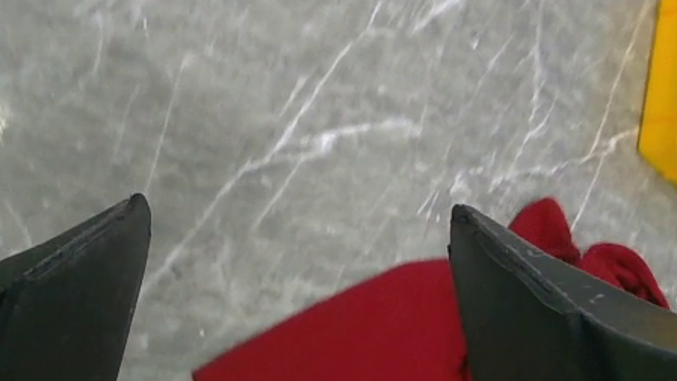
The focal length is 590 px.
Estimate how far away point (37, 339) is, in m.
0.092
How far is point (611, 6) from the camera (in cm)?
65.8
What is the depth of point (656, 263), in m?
0.667
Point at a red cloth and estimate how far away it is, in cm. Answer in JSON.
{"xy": [540, 223], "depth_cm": 52.7}
